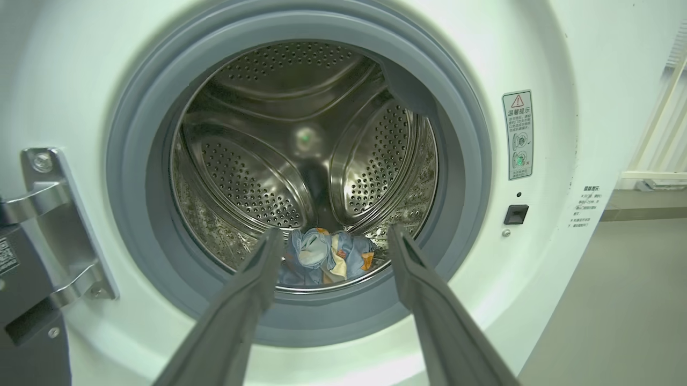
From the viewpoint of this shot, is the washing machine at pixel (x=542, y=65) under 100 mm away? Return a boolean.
false
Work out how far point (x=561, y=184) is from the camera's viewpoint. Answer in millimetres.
The camera is 233 mm from point (x=561, y=184).
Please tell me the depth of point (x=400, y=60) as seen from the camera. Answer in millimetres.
The camera is 179 mm from point (x=400, y=60).
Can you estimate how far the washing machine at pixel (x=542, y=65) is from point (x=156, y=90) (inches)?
Best guess: 11 in.
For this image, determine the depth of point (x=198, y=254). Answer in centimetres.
About 27 cm.
